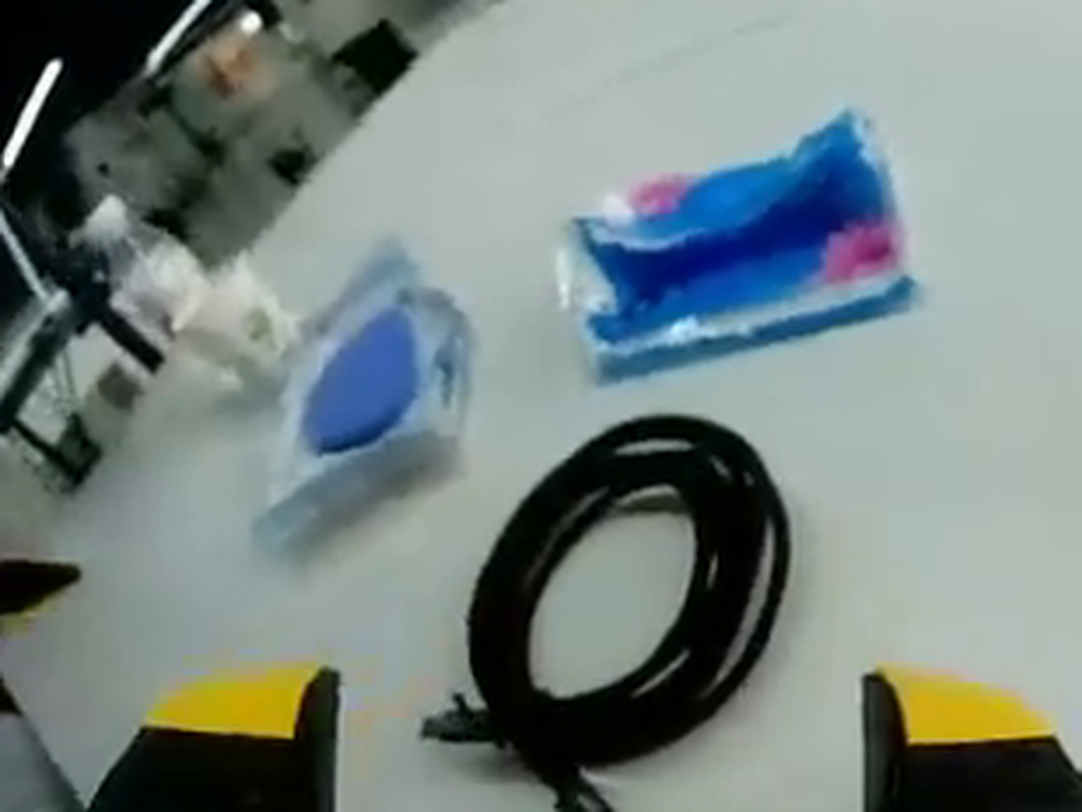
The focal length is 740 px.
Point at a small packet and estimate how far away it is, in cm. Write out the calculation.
Location: (747, 243)
Edges: (571, 317), (898, 199)
Span in pixels = sqrt((898 - 571)^2 + (317 - 199)^2) = 348 px
Actual span ≈ 13.3 cm
Depth = focal length * actual span / span in pixels = 740 * 13.3 / 348 = 28.3 cm
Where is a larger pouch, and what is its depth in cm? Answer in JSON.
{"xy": [365, 390], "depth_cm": 37.1}
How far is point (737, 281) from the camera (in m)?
0.27
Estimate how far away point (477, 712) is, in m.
0.18
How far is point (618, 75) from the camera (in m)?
0.54
